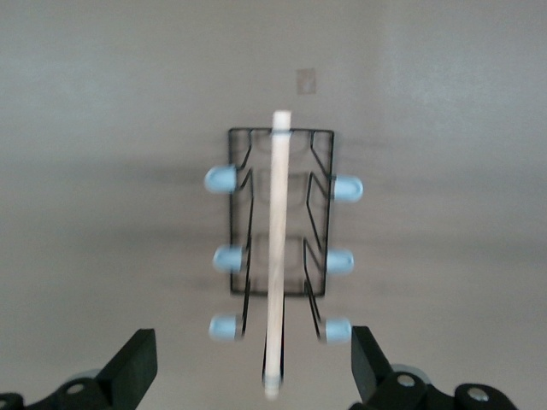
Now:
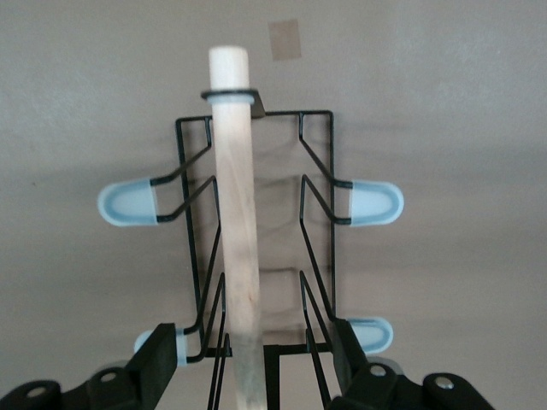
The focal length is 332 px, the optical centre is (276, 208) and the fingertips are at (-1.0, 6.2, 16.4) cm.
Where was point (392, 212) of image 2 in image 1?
[355, 193]
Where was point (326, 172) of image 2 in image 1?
[325, 171]
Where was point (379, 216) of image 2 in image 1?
[349, 197]
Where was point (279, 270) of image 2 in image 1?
[289, 237]
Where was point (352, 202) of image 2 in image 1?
[334, 188]
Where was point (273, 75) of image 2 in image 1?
[296, 104]
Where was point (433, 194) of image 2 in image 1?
[399, 192]
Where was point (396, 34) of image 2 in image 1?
[380, 83]
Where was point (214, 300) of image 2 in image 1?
[248, 256]
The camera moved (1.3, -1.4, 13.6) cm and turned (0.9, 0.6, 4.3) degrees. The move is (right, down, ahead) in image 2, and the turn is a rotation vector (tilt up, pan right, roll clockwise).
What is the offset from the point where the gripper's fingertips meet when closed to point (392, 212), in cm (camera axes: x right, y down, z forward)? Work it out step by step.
Match in image 1: (355, 193)
Lens distortion: small
Corrected for the turn = (355, 193) rotated by (-0.9, -0.6, -4.3) degrees = (350, 193)
Shift in x = 350 - 392 = -42 px
Pixels from centre = 350 - 276 = 74 px
Depth = (focal length * move right - pixels from centre * move ahead) / shift = (332 * 1.3 - 74 * 13.6) / (-42) = (431.6 - 1006.4) / (-42) = -574.8 / (-42) = 13.7 cm
Right of the camera = (x - centre x) * depth / focal length = (392 - 276) * 13.7 / 332 = 4.8 cm
Down from the camera = (y - centre y) * depth / focal length = (212 - 208) * 13.7 / 332 = 0.2 cm
From the fingertips = (right, down, depth) - fingertips = (4.8, 0.2, 13.7) - (-1.0, 6.2, 16.4) = (5.8, -6.0, -2.7) cm
Between the fingers? no
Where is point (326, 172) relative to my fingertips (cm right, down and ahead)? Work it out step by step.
Match in image 1: (325, 171)
Lens distortion: small
Corrected for the turn = (325, 171) rotated by (-0.9, -0.6, -4.3) degrees = (319, 173)
Shift in x = 319 - 326 = -7 px, too small to triangulate
Estimated depth: about 28.5 cm
Right of the camera = (x - centre x) * depth / focal length = (326 - 276) * 28.5 / 332 = 4.3 cm
Down from the camera = (y - centre y) * depth / focal length = (172 - 208) * 28.5 / 332 = -3.1 cm
From the fingertips = (right, down, depth) - fingertips = (4.3, -3.1, 28.5) - (-1.0, 6.2, 16.4) = (5.3, -9.3, 12.1) cm
Between the fingers? no
